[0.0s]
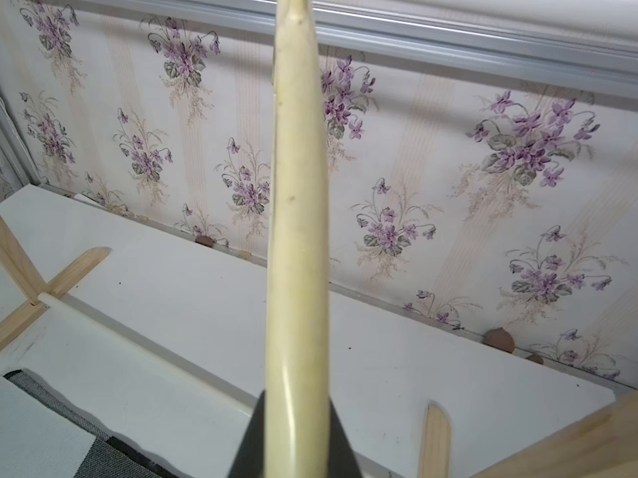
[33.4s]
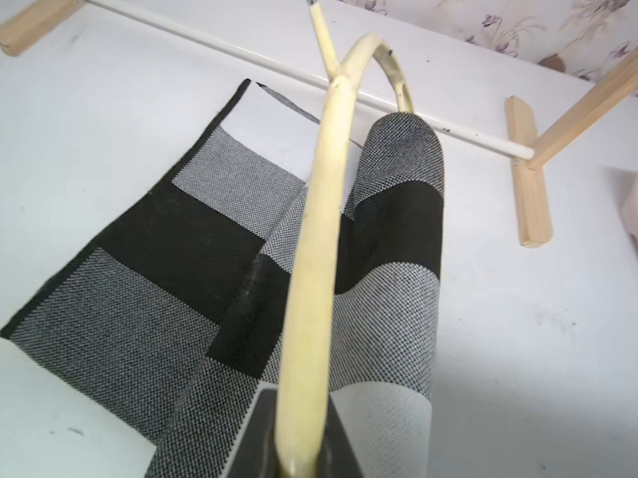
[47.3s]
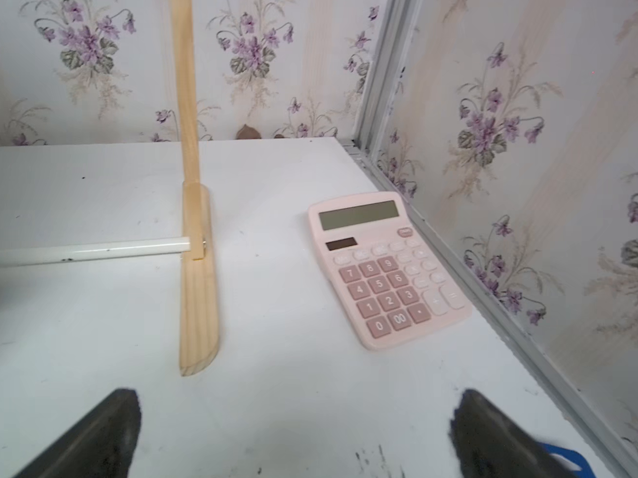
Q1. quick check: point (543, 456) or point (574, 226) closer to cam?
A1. Of the two, point (543, 456) and point (574, 226), the one nearest the camera is point (543, 456).

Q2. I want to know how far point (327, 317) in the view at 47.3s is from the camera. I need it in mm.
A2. Point (327, 317) in the view at 47.3s appears at a camera distance of 289 mm.

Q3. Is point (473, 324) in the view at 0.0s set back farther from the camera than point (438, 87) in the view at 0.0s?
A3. yes

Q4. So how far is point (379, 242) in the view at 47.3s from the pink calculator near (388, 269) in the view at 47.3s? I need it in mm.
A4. The distance from point (379, 242) in the view at 47.3s to the pink calculator near (388, 269) in the view at 47.3s is 32 mm.

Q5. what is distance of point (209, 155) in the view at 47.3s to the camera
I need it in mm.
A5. The camera sees point (209, 155) in the view at 47.3s at a depth of 452 mm.

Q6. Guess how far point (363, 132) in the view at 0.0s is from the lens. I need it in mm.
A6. The camera is separated from point (363, 132) in the view at 0.0s by 429 mm.

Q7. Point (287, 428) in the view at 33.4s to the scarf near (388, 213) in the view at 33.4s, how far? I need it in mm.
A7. The real-world distance between point (287, 428) in the view at 33.4s and the scarf near (388, 213) in the view at 33.4s is approximately 181 mm.

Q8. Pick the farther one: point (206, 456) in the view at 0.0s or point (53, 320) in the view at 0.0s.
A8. Of point (206, 456) in the view at 0.0s and point (53, 320) in the view at 0.0s, the more distant from the viewpoint is point (53, 320) in the view at 0.0s.

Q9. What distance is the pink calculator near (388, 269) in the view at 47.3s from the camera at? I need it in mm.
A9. The pink calculator near (388, 269) in the view at 47.3s has a depth from the camera of 317 mm.

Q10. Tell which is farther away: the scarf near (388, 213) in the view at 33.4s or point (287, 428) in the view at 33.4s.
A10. Between the scarf near (388, 213) in the view at 33.4s and point (287, 428) in the view at 33.4s, the greater distance from the camera belongs to the scarf near (388, 213) in the view at 33.4s.

